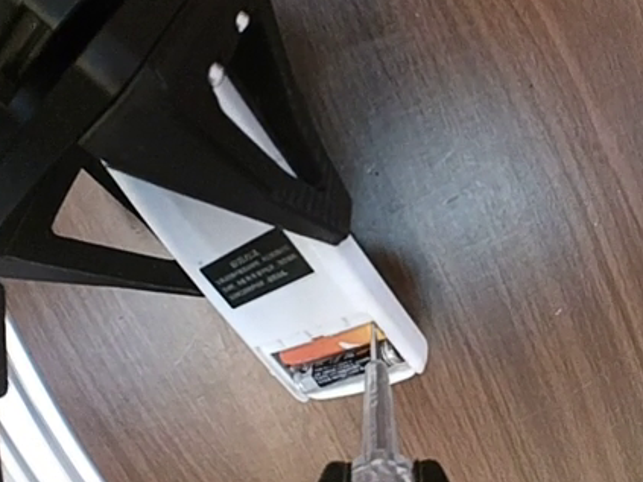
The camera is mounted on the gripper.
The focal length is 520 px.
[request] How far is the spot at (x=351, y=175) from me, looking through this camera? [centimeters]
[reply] about 17.8 centimeters
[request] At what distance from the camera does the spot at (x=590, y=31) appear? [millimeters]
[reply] about 160 millimeters
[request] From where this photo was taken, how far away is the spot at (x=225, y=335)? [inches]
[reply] about 7.6 inches
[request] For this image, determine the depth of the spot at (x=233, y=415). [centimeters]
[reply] about 20.0 centimeters
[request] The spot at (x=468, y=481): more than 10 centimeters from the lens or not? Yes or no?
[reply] yes
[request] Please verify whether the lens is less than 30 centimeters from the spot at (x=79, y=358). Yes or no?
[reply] yes
